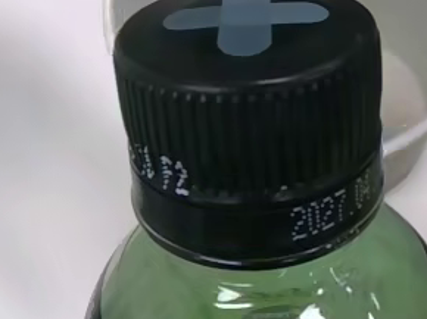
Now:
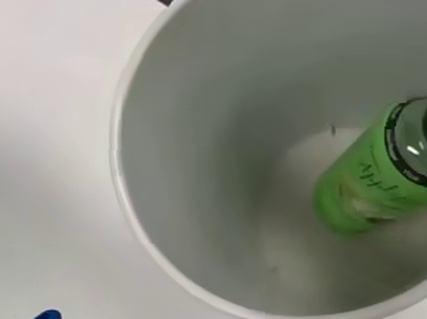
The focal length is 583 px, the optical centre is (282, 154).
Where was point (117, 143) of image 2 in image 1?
out of view
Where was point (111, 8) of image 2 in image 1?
out of view
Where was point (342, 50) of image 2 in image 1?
out of view
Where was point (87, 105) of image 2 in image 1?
[88, 1]
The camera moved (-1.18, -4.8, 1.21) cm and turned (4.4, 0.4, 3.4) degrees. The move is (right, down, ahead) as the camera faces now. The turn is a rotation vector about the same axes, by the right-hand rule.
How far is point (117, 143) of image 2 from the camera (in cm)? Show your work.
Same point in image 1: out of view, so can't triangulate
Estimated depth ≈ 30.2 cm
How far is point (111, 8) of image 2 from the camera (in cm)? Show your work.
Same point in image 1: out of view, so can't triangulate
Estimated depth ≈ 61.6 cm
